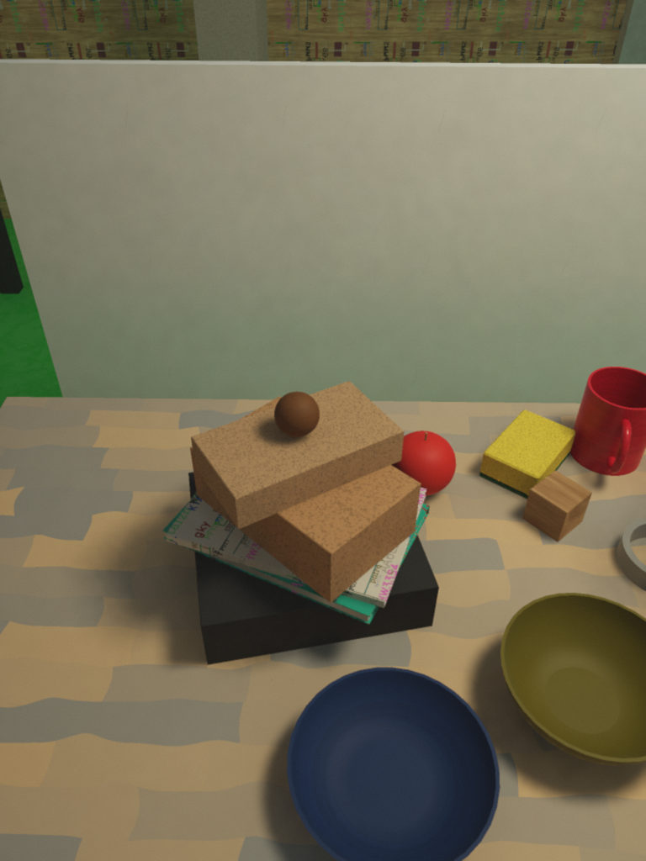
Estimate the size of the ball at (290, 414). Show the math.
Actual size: about 3.8 cm
Opposite edges: (274, 414), (319, 414)
Apparent size = 319 - 274 = 45 px
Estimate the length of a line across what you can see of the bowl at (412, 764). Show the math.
Actual size: about 16.3 cm
Opposite edges: (287, 764), (497, 764)
Apparent size = 497 - 287 = 210 px
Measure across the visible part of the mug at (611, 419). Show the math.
Actual size: about 13.1 cm
Opposite edges: (605, 474), (617, 367)
Apparent size = sqrt((617 - 605)^2 + (474 - 367)^2) = 108 px
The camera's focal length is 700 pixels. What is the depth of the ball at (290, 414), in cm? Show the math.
Distance = focal length * actual size / apparent size = 700 * 3.8 / 45 = 59.1 cm
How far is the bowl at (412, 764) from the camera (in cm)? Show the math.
Distance = focal length * actual size / apparent size = 700 * 16.3 / 210 = 54.3 cm
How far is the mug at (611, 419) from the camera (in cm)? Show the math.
Distance = focal length * actual size / apparent size = 700 * 13.1 / 108 = 84.9 cm
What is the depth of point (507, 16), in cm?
294.1
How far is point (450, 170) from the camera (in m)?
0.954
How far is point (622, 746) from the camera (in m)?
0.585
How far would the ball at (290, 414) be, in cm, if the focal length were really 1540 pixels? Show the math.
Distance = focal length * actual size / apparent size = 1540 * 3.8 / 45 = 130.0 cm
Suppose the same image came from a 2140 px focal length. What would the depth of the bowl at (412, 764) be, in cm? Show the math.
Distance = focal length * actual size / apparent size = 2140 * 16.3 / 210 = 166.1 cm
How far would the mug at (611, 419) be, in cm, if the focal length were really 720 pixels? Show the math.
Distance = focal length * actual size / apparent size = 720 * 13.1 / 108 = 87.3 cm
